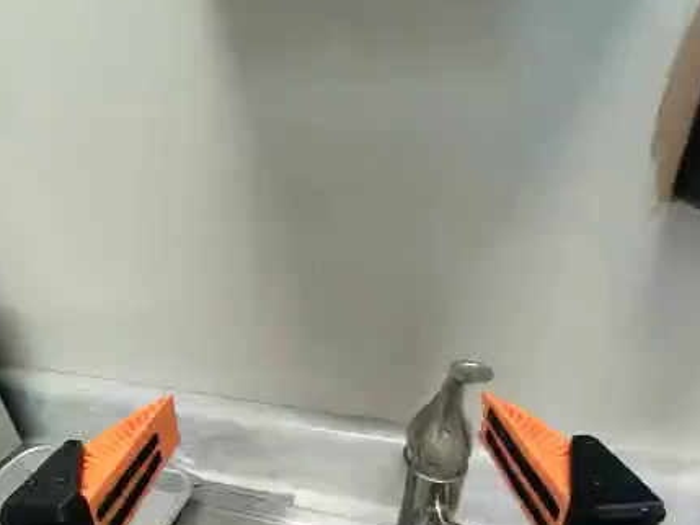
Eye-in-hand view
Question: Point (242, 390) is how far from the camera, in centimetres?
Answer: Roughly 42cm.

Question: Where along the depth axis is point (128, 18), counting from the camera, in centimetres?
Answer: Roughly 32cm.

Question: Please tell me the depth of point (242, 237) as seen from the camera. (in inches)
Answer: Roughly 14in.

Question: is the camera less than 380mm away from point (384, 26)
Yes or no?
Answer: Yes.

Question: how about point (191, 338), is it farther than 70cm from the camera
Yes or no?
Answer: No.

